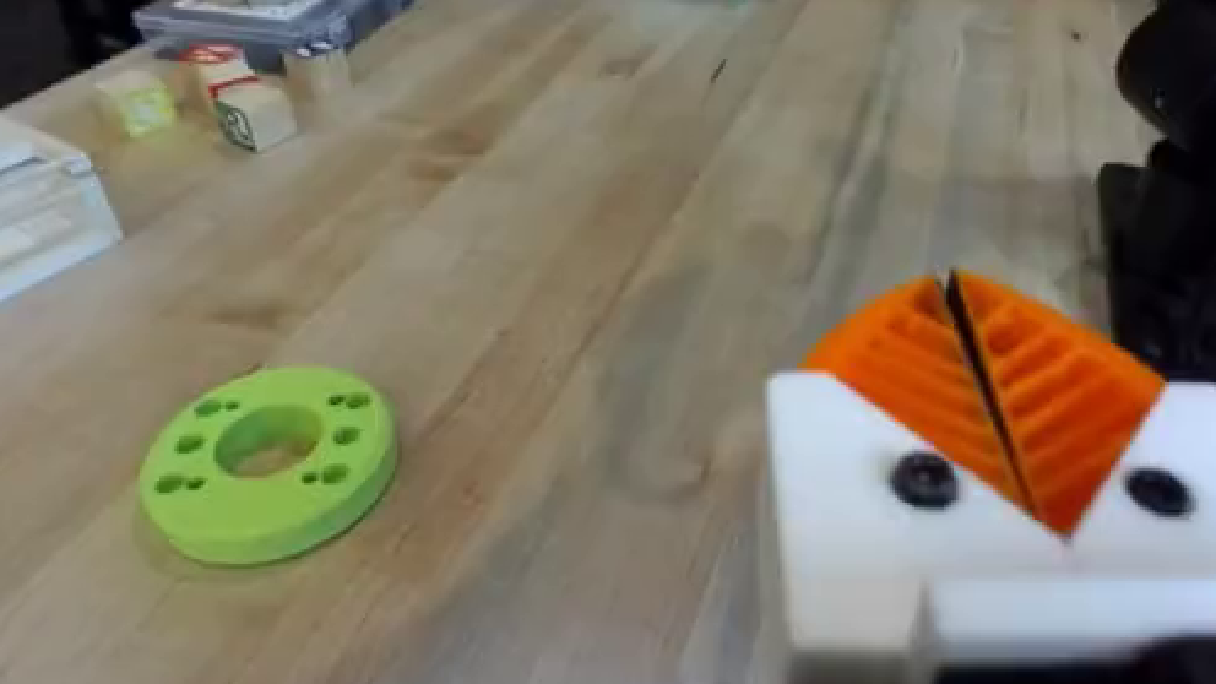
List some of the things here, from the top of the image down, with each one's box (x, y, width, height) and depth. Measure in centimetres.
- wooden letter block: [284, 42, 67, 59], 60.3 cm
- wooden letter block: [181, 44, 79, 69], 57.1 cm
- wooden letter block: [93, 69, 84, 68], 55.3 cm
- wooden letter block: [216, 83, 81, 69], 54.0 cm
- green plastic ring: [137, 368, 260, 198], 35.0 cm

